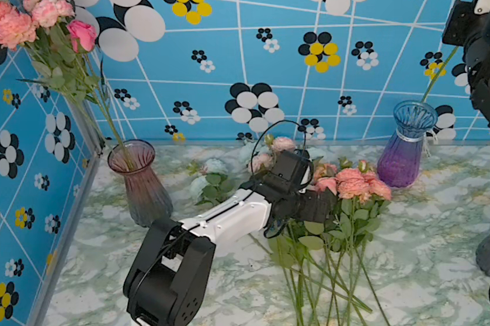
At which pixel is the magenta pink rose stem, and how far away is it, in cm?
(82, 34), 79.8 cm
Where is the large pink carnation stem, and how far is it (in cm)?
(6, 25), 74.5 cm
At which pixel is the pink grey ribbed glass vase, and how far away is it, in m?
(150, 206), 0.992 m
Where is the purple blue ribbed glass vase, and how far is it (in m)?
(402, 151), 1.035 m
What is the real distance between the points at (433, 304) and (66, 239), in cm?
89.0
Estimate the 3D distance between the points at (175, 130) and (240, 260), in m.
0.463
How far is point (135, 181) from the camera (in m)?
0.926
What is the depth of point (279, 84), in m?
1.119
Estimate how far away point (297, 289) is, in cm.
94.3
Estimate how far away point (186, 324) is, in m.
0.575
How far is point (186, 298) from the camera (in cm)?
54.1
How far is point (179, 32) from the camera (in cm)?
100.8
